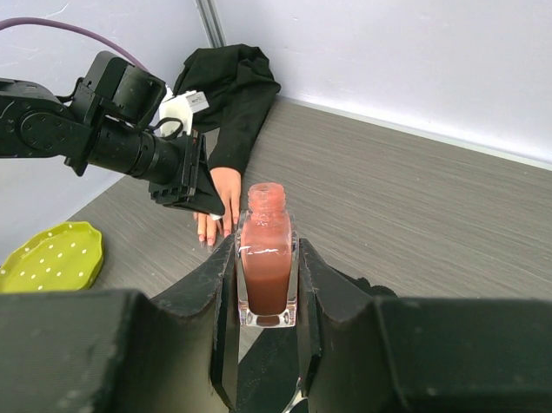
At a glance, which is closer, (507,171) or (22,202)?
(507,171)

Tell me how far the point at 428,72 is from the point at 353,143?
17.5cm

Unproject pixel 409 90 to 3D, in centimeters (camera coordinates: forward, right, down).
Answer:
(62.9, 24.8, -21.6)

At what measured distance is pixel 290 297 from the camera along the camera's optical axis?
112mm

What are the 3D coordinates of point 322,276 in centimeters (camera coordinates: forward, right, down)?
(9.8, 1.3, 2.0)

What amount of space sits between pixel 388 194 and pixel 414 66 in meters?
0.239

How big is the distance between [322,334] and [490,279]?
448 millimetres

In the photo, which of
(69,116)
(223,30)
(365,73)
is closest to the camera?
(69,116)

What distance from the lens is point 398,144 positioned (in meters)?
0.627

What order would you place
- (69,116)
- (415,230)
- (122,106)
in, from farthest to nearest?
(415,230)
(122,106)
(69,116)

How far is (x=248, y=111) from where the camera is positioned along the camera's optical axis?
73.5cm

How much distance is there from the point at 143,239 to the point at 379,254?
39.3cm

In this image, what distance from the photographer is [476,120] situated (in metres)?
0.583

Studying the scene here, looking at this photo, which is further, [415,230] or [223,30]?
[223,30]

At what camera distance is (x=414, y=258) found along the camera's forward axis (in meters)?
0.466

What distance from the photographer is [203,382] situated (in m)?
0.067

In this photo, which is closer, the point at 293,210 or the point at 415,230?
the point at 415,230

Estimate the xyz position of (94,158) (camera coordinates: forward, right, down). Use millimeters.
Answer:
(359, -193, -51)

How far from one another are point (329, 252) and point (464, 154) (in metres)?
0.301

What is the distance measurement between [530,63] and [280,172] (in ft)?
1.358

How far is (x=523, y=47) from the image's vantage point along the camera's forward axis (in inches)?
18.58

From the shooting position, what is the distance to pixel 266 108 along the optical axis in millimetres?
758

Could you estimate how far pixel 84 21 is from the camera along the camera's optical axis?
63.2 centimetres
